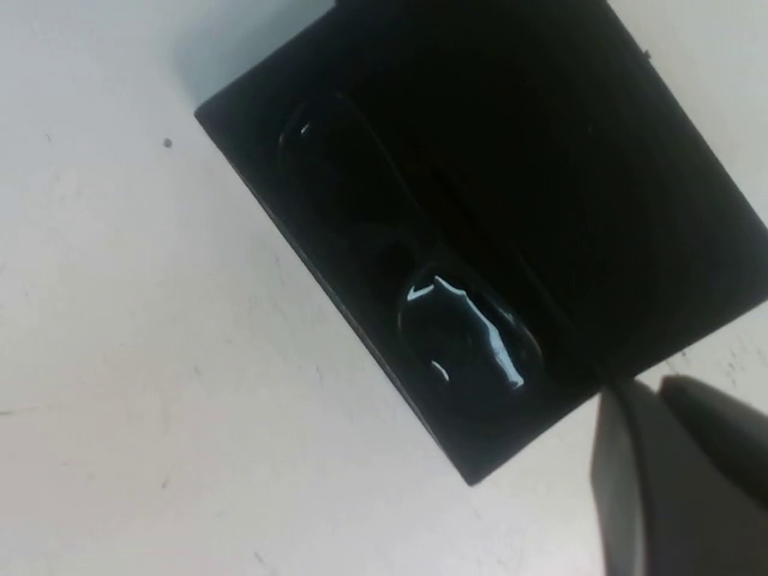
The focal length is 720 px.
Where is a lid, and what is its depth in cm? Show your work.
Position in the image: (576, 168)
Opposite edges: (338, 309), (656, 73)
Apparent size = √((656 - 338)² + (309 - 73)²) = 396 px
True size ≈ 13.3 cm
Depth = focal length · true size / apparent size = 720 · 13.3 / 396 = 24.2 cm
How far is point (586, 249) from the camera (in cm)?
24.9
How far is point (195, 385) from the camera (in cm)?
28.5
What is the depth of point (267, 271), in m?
0.287
